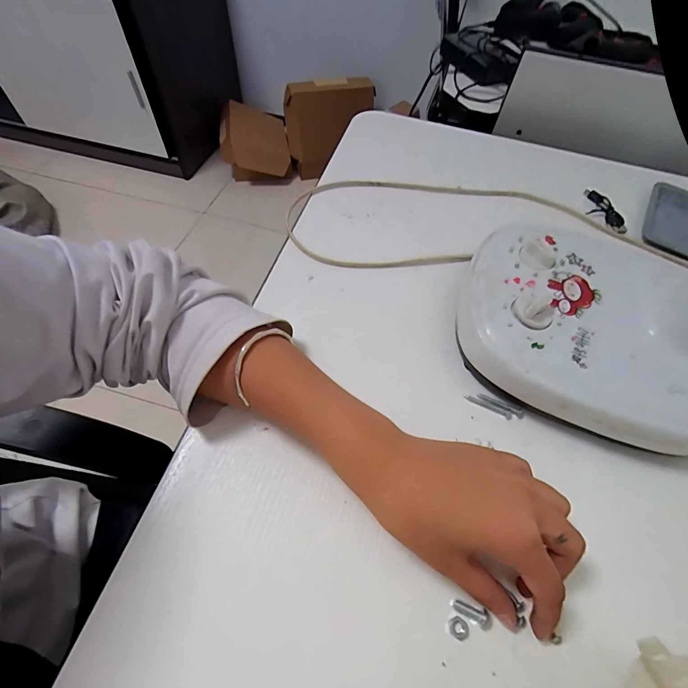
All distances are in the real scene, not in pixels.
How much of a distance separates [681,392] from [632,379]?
0.032m

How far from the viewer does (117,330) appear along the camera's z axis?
22.1cm

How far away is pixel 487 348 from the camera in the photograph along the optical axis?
266 mm

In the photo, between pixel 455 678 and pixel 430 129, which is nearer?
pixel 455 678

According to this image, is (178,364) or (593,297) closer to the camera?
(178,364)

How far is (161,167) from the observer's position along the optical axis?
4.835ft

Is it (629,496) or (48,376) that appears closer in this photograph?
(48,376)

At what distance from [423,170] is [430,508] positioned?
46.3 centimetres

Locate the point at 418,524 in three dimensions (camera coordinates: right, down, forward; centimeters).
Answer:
(3.9, 9.4, 18.9)

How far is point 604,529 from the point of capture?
0.240 m

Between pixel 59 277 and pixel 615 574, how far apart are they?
37.4 cm

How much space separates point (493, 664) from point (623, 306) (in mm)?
262

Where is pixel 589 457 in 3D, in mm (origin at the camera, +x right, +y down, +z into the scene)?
(179, 83, 264)

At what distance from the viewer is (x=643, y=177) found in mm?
469

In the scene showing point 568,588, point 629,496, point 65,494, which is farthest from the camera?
point 65,494

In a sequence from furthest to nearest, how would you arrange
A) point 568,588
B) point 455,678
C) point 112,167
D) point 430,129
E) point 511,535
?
point 112,167
point 430,129
point 568,588
point 455,678
point 511,535

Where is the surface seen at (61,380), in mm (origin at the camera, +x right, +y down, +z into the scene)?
(-172, 22, 220)

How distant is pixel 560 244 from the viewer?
1.056 ft

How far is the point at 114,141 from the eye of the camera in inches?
56.61

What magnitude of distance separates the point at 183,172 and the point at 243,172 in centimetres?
25.3

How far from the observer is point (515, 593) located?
0.216 metres

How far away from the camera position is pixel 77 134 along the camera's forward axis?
143.7cm

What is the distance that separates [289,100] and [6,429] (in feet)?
4.732
